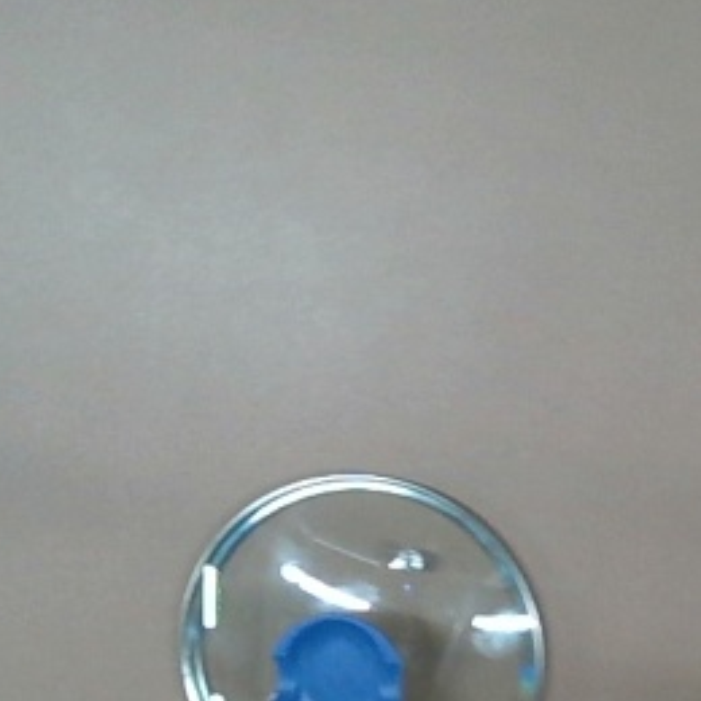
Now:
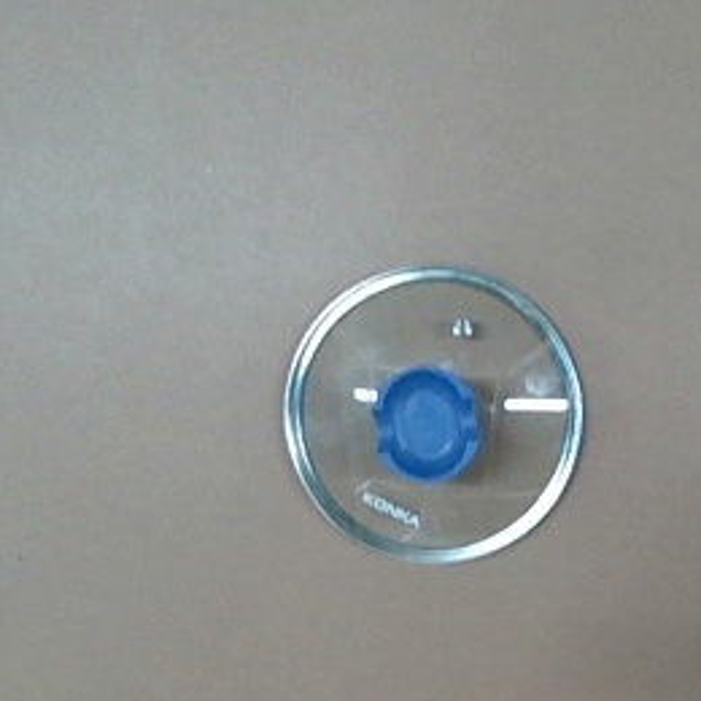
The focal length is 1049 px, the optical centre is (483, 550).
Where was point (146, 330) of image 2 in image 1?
[36, 493]
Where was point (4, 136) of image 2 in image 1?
out of view
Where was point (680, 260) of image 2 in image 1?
[688, 515]
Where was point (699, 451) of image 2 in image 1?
out of view
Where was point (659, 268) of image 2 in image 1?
[660, 521]
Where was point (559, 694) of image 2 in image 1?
out of view
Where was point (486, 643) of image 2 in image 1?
out of view
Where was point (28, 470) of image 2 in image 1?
out of view
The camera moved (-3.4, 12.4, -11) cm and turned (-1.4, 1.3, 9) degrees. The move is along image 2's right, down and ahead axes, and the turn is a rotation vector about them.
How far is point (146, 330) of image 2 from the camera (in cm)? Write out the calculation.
Same point in image 1: (36, 493)
Lens distortion: small
With the camera's turn undone = (36, 493) rotated by (1.4, -1.3, -9) degrees = (2, 540)
Parallax in y = 540 - 330 = 210 px
Pixels from centre = 540 - 550 = -10 px
Depth = (focal length * move down - pixels from centre * move ahead) / parallax = (1049 * 12.4 - (-10) * (-11)) / 210 = (13007.6 - 110) / 210 = 12897.6 / 210 = 61.4 cm
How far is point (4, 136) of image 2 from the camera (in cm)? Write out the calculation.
Same point in image 1: out of view, so can't triangulate
Estimated depth ≈ 59.0 cm
